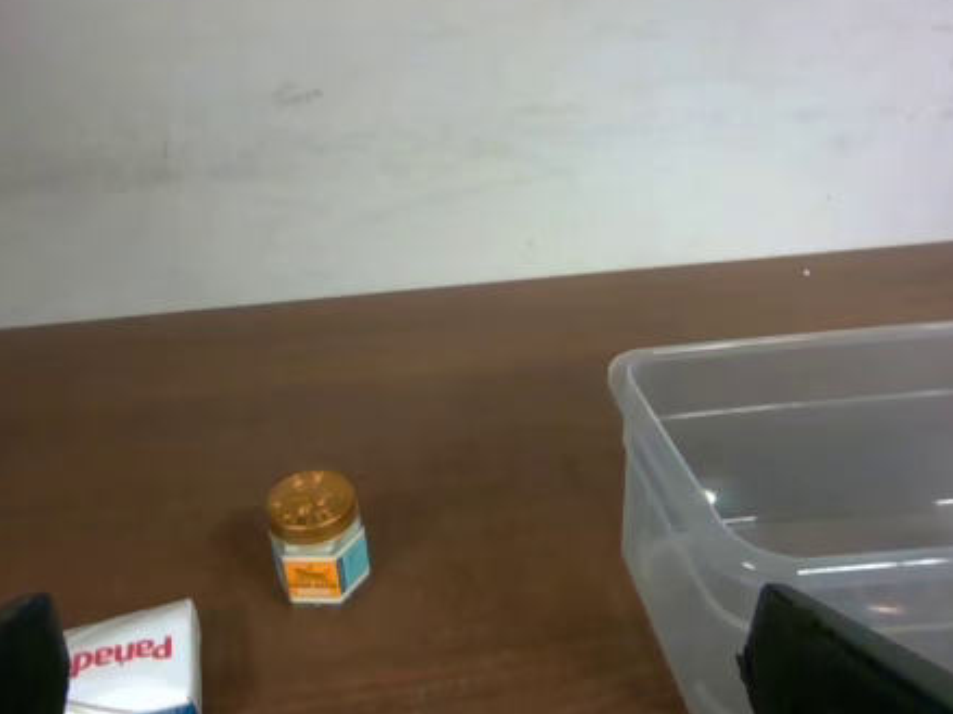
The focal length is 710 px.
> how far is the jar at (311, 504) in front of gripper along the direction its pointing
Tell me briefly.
17.3 cm more.
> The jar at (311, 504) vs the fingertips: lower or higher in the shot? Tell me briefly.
In the shot, the jar at (311, 504) appears higher than the fingertips.
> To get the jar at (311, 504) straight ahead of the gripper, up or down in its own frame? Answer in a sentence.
Move the gripper down.
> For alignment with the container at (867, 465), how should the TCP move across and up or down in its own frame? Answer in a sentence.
Shift 21.2 cm right and 10.8 cm down.
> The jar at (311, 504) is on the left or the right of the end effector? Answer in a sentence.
I'm going with left.
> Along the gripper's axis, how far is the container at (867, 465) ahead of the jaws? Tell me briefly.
20.4 cm along the approach axis.
